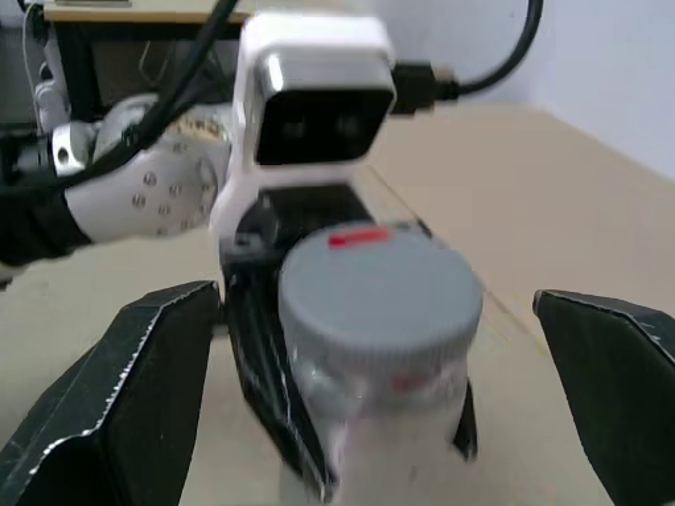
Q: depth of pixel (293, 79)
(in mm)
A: approx. 141 millimetres
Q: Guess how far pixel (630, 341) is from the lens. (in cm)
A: approx. 7 centimetres
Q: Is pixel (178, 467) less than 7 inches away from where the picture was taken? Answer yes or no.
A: yes
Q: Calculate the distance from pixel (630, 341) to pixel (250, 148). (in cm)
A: approx. 12 centimetres
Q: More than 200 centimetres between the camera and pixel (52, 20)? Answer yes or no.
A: no
